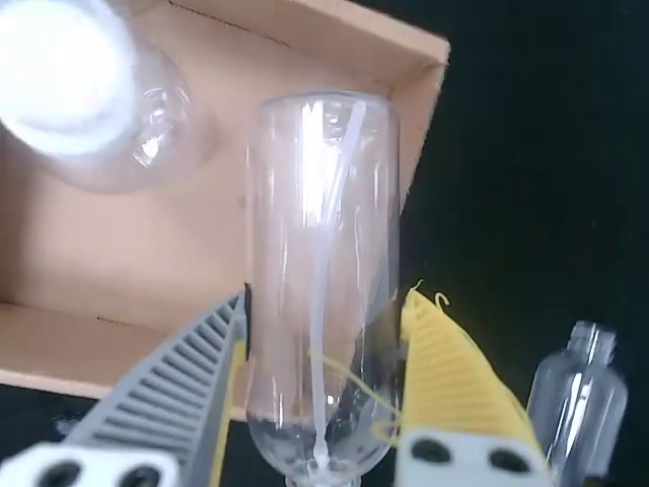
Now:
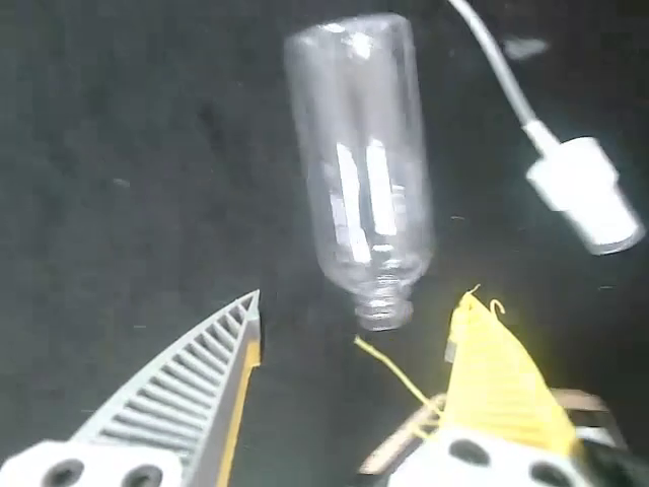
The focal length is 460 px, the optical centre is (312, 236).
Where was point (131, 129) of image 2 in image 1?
out of view
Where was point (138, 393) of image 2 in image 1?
on the gripper
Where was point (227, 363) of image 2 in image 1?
on the gripper
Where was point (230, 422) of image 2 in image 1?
on the gripper
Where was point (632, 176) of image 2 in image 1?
out of view
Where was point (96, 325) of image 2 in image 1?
out of view
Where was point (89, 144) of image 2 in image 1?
out of view
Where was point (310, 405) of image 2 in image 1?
out of view
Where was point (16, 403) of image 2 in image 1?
out of view
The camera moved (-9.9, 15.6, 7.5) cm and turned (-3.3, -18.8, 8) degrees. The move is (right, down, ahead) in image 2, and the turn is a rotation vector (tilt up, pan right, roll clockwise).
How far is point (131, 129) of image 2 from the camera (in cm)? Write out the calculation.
Match in image 1: out of view, so can't triangulate
Estimated depth ~ 21.0 cm
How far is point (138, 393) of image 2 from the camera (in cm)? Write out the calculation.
Match in image 1: it moves with the camera, so can't triangulate
Estimated depth ~ 9.3 cm
